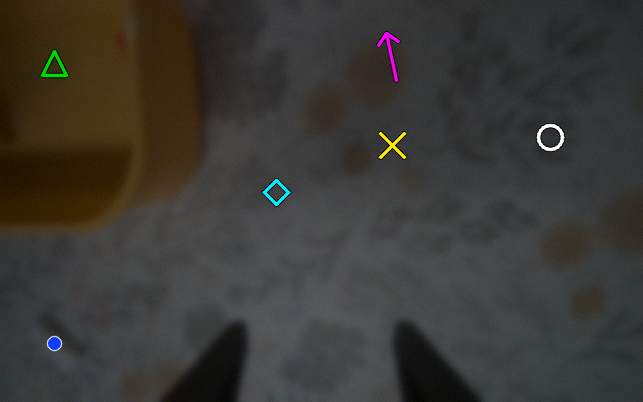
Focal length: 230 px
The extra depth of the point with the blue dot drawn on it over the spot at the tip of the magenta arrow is 5.9 cm.
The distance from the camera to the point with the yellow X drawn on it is 16.0 cm.
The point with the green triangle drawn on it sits 18.6 cm from the camera.
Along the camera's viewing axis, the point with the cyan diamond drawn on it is 17.5 cm out.
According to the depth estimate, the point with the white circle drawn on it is 14.6 cm from the camera.
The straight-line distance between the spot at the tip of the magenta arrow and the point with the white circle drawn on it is 12.0 cm.
